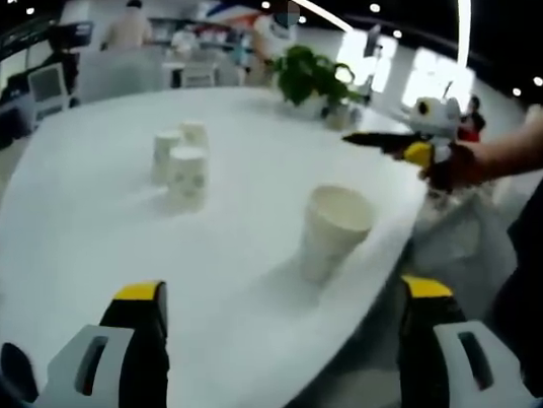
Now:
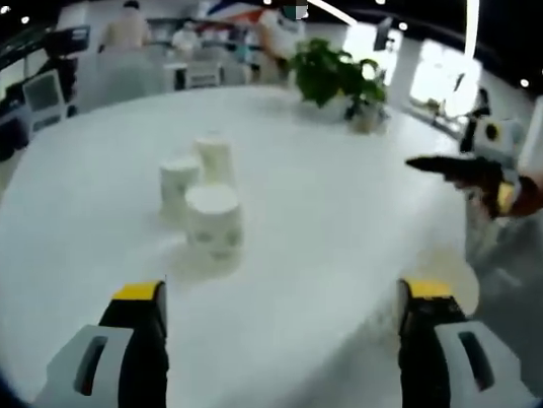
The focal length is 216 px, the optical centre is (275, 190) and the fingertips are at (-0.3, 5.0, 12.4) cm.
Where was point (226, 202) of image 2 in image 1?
[195, 154]
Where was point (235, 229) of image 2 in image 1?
[200, 174]
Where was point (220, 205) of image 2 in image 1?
[191, 155]
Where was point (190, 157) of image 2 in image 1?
[176, 131]
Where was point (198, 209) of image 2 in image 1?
[176, 157]
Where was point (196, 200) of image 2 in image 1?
[176, 153]
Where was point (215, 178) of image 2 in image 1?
[193, 145]
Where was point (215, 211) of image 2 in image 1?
[187, 158]
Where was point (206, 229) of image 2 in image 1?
[180, 171]
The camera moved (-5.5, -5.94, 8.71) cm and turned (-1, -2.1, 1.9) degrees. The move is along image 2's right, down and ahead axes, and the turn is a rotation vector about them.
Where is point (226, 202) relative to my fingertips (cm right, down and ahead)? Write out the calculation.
In image 1: (195, 154)
Lens distortion: small
With the camera's turn undone = (195, 154) rotated by (1, 2.1, -1.9) degrees = (202, 153)
Parallax in y = 153 - 202 = -49 px
Pixels from centre = 153 - 190 = -37 px
Depth = (focal length * move down - pixels from centre * move ahead) / parallax = (216 * (-5.94) - (-37) * 8.71) / (-49) = (-1283.04 - (-322.27)) / (-49) = -960.77 / (-49) = 19.6 cm
Right of the camera: about -4.6 cm
Down from the camera: about 1.1 cm
From the fingertips = (right, down, depth) - fingertips = (-4.6, 1.1, 19.6) - (-0.3, 5.0, 12.4) = (-4.3, -3.9, 7.2) cm
Between the fingers? no
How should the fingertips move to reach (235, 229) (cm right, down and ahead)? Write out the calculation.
In image 1: (200, 174)
Lens distortion: small
With the camera's turn undone = (200, 174) rotated by (1, 2.1, -1.9) degrees = (208, 173)
Parallax in y = 173 - 229 = -56 px
Pixels from centre = 173 - 190 = -17 px
Depth = (focal length * move down - pixels from centre * move ahead) / parallax = (216 * (-5.94) - (-17) * 8.71) / (-56) = (-1283.04 - (-148.07)) / (-56) = -1134.97 / (-56) = 20.3 cm
Right of the camera: about -3.9 cm
Down from the camera: about 3.8 cm
From the fingertips = (right, down, depth) - fingertips = (-3.9, 3.8, 20.3) - (-0.3, 5.0, 12.4) = (-3.6, -1.2, 7.9) cm
Between the fingers? no
